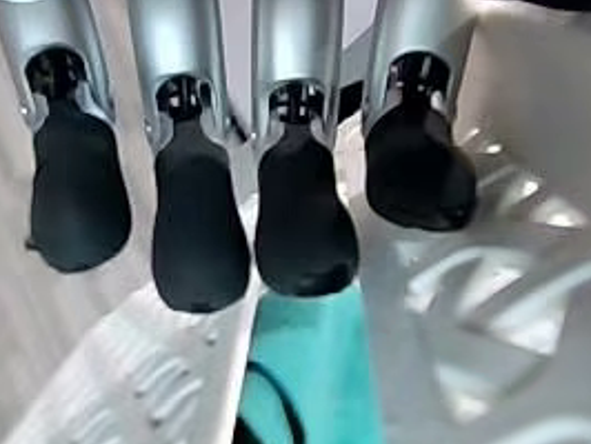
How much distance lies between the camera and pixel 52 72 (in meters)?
0.11

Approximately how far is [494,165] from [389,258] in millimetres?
26

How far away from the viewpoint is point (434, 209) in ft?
0.34

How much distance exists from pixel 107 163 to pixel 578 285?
0.08m

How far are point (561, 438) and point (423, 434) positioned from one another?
0.02 meters

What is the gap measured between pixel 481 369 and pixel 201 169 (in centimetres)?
5.5

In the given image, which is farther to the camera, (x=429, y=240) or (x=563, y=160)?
(x=429, y=240)

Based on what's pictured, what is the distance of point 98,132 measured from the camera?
0.12 meters

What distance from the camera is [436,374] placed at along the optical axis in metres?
0.12

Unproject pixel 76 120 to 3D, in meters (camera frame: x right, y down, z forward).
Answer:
(-0.037, -0.017, 0.115)

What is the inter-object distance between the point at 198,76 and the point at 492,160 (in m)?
0.05

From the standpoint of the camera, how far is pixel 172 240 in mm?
110

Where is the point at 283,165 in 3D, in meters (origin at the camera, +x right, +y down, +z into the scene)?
(-0.002, -0.009, 0.114)

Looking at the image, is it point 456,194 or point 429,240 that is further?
point 429,240

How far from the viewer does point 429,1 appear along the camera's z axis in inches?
3.84

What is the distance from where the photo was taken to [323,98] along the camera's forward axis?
0.12m

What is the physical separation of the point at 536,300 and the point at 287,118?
0.05 metres

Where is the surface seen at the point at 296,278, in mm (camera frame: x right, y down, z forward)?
(0, 9, 106)

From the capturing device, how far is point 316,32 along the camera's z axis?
10.9 cm

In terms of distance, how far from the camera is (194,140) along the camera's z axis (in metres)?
0.12
